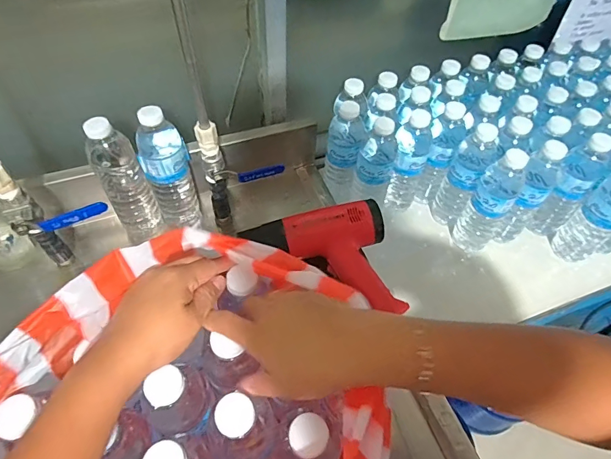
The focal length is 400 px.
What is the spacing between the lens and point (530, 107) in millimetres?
640

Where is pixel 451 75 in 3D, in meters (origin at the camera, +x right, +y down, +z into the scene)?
(0.256, -0.271, 0.699)

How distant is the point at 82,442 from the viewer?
264 mm

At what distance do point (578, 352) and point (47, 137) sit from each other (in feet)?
2.44

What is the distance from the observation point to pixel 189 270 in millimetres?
346

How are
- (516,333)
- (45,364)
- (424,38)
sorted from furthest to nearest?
(424,38) > (45,364) > (516,333)

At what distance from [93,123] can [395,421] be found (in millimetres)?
535

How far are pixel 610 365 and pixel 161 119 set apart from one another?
532 mm

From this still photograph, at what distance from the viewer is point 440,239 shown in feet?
2.45

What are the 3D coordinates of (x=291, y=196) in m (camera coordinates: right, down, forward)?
(-0.024, -0.060, 0.725)

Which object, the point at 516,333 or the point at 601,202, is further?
the point at 601,202

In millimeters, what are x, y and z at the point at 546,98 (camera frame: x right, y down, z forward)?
(408, -221, 671)

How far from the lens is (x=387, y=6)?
0.84 m

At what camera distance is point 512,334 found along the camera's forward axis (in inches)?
11.29

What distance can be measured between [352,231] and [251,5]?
0.36 meters

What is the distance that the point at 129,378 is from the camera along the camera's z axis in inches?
11.49

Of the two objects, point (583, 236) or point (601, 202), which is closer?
point (601, 202)

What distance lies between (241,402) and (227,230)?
0.39 m

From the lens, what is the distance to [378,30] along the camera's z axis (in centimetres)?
85.5

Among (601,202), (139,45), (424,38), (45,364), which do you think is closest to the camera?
(45,364)

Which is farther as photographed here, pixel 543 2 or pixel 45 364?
pixel 543 2

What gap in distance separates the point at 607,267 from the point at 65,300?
2.651 feet

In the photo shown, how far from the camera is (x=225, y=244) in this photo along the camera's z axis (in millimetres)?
379
